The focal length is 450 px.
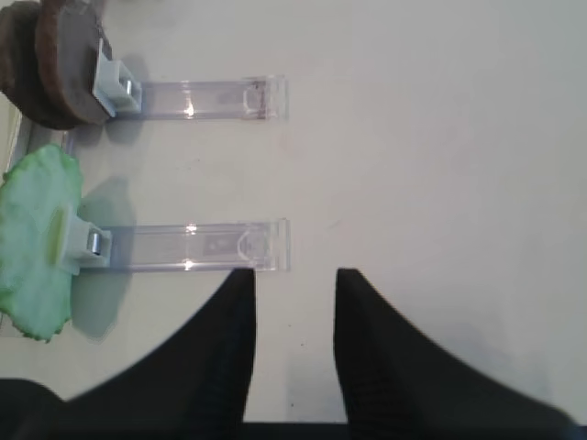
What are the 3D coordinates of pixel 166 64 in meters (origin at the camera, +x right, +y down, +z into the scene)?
(-0.110, -0.120, 0.381)

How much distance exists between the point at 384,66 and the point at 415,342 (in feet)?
1.095

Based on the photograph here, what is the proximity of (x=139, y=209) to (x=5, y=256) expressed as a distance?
0.110 m

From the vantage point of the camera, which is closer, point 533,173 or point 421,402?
point 421,402

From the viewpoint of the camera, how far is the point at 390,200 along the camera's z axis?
337mm

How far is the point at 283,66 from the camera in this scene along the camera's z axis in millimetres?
380

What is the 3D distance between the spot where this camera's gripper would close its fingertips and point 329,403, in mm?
197

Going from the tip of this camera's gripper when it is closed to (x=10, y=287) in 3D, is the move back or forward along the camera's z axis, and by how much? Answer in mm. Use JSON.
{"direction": "forward", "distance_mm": 113}

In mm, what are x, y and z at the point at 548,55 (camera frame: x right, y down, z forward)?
(212, -127, 380)

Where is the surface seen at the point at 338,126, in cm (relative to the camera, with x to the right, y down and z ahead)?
(3.4, -6.3, 35.9)

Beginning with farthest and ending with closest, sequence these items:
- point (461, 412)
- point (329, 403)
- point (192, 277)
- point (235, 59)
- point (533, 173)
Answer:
point (235, 59)
point (533, 173)
point (192, 277)
point (329, 403)
point (461, 412)

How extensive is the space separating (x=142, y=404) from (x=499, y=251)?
0.311m

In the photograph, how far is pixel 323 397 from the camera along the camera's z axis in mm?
291

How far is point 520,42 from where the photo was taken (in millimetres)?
385

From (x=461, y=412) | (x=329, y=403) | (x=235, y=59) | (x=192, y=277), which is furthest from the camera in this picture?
(x=235, y=59)

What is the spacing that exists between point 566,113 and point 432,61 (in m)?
0.113

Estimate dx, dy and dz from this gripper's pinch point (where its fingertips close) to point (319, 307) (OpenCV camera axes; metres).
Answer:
(0.017, 0.045, 0.188)

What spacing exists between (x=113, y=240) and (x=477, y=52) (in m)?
0.331

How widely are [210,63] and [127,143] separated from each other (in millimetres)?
97

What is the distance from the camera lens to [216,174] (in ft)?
1.134

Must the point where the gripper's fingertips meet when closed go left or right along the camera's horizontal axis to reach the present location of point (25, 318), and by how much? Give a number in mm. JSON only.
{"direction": "left", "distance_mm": 147}

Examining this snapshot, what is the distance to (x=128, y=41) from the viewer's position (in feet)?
1.279

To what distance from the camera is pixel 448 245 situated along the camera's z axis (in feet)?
1.064

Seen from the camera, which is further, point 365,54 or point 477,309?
point 365,54

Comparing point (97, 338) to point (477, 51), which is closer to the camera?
point (97, 338)

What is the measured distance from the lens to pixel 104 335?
30.6 cm

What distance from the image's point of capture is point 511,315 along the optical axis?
0.307 m
